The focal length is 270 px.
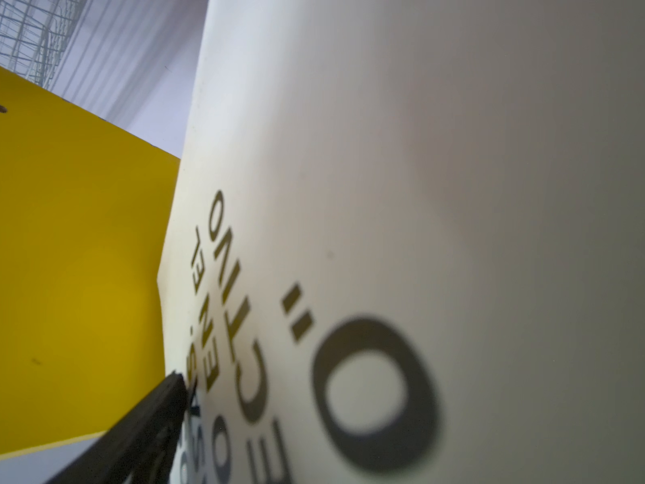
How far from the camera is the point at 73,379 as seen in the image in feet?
0.379

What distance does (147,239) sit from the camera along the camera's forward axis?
0.177m

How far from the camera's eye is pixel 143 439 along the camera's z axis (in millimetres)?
69

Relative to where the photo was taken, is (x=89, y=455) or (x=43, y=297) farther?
(x=43, y=297)

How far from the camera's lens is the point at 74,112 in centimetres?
17.7

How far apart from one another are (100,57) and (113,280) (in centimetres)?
31.4

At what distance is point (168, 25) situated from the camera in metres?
0.300

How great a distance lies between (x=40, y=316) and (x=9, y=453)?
0.048 m

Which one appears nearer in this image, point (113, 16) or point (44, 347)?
point (44, 347)

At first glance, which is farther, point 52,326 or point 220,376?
point 52,326

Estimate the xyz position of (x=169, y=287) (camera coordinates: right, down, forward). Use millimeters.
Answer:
(-82, 23, 141)

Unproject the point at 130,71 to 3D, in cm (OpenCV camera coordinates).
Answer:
(-24.8, -20.4, 32.4)

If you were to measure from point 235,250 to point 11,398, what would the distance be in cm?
11.1

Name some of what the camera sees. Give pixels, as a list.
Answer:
- white book (456,210)

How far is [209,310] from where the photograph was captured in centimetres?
9.2

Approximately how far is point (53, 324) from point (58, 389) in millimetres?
27

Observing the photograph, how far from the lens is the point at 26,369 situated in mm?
105

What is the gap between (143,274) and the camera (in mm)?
164
